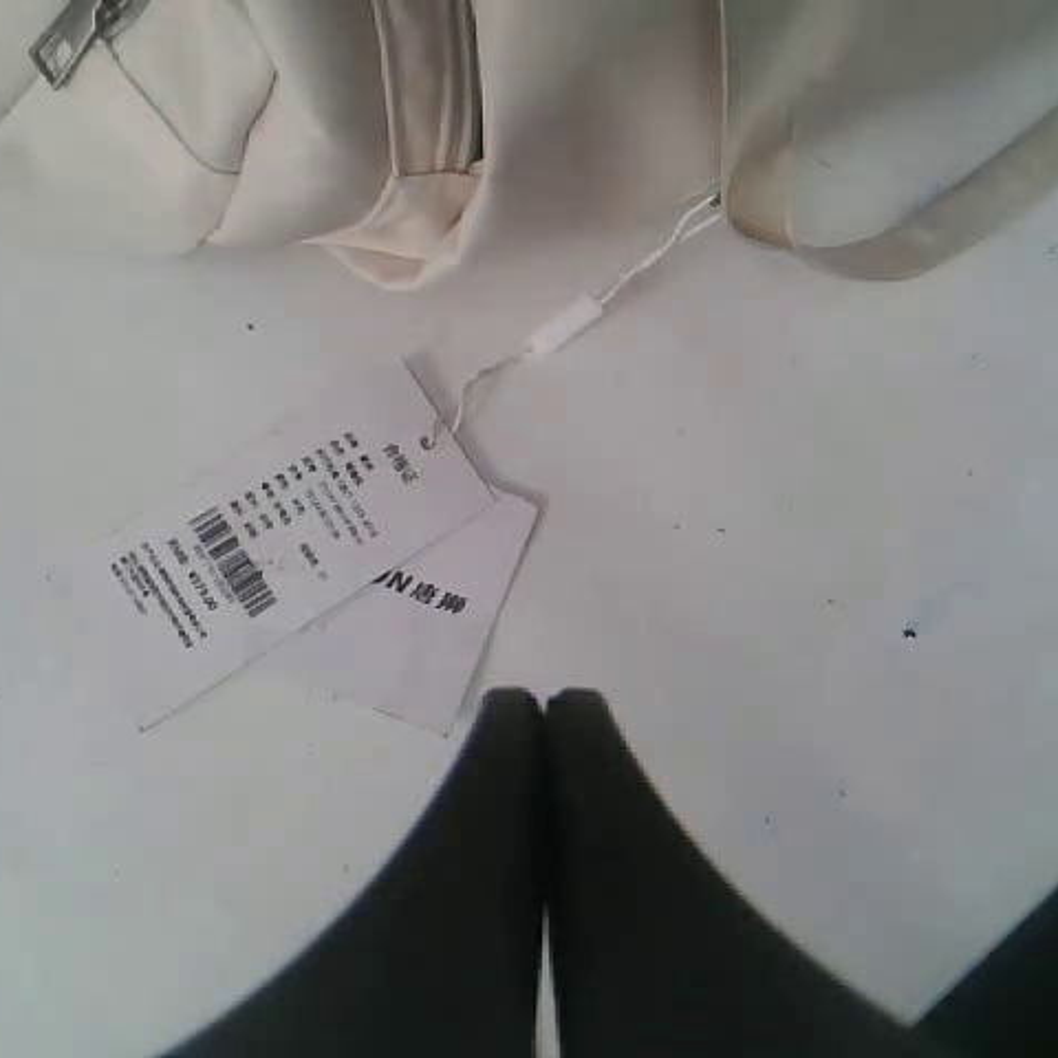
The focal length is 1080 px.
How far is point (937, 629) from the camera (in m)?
0.301
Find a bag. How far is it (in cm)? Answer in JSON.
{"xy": [126, 126], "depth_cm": 24.0}
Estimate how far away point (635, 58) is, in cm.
21.5
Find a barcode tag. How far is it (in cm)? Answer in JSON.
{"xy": [338, 494], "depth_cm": 29.1}
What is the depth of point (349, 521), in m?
0.289
